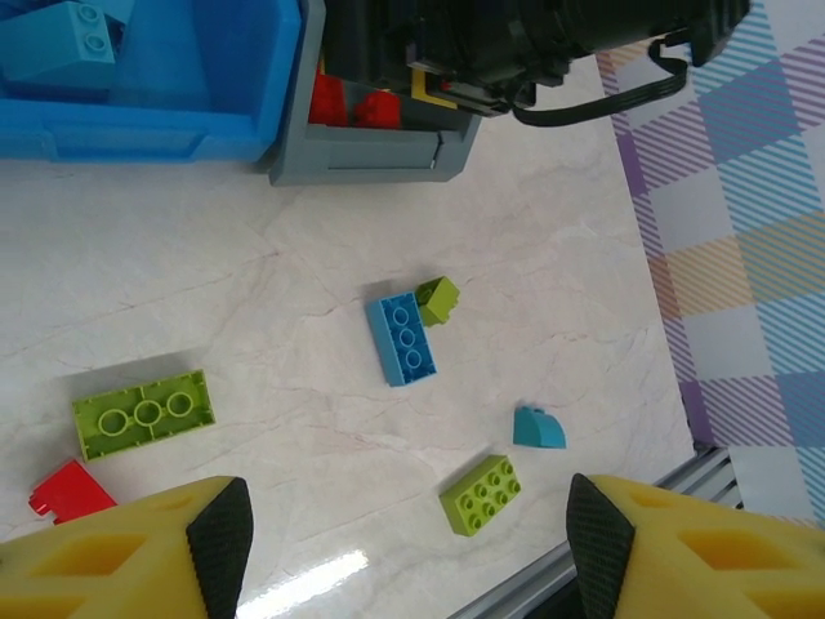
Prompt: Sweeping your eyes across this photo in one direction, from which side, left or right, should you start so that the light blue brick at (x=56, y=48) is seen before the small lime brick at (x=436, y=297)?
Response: left

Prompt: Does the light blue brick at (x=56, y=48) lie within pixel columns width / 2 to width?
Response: no

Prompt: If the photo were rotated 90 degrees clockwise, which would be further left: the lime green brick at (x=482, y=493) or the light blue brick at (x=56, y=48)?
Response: the lime green brick

